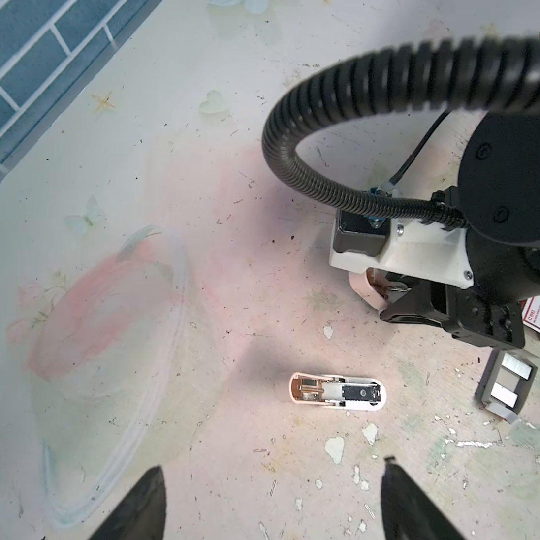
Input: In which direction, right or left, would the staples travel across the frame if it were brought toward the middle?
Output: Left
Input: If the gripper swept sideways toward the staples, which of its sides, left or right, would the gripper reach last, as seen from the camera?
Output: Right
